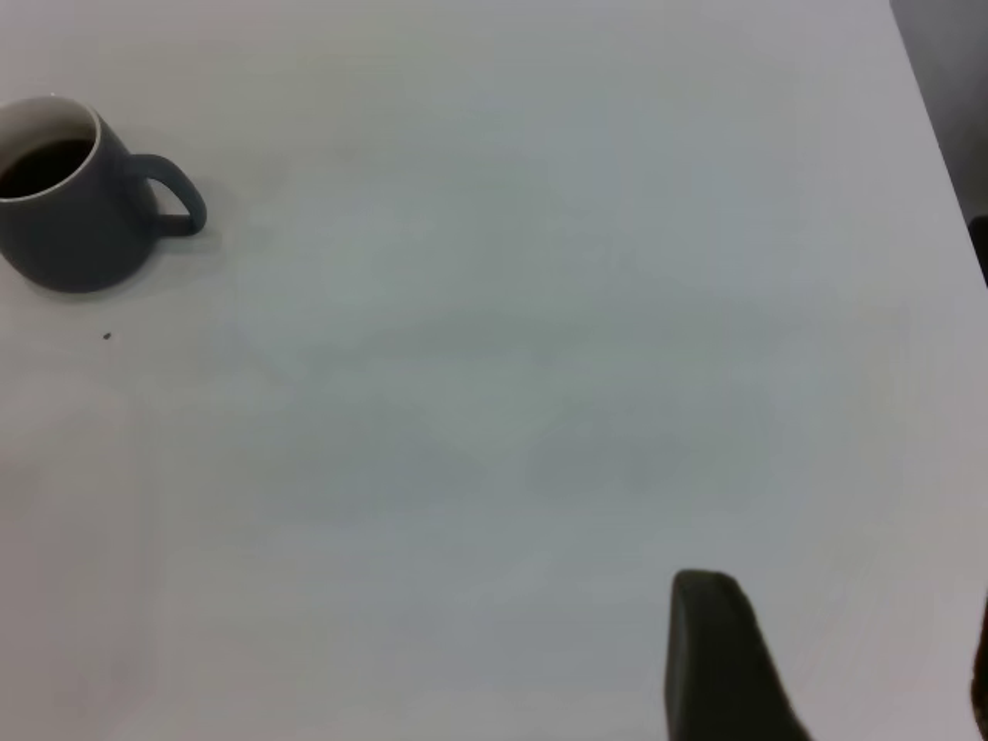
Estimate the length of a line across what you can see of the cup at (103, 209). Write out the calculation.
Actual span ≈ 10.4 cm
Edge pixels: (103, 119), (103, 289)
Apparent span = 289 - 119 = 170 px
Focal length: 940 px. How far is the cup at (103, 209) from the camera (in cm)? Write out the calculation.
Depth = focal length × actual span / apparent span = 940 × 10.4 / 170 = 57.5 cm
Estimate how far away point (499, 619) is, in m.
0.469
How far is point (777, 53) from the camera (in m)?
0.664
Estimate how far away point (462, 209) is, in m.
0.602
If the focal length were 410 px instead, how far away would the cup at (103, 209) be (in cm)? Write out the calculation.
Depth = focal length × actual span / apparent span = 410 × 10.4 / 170 = 25.1 cm
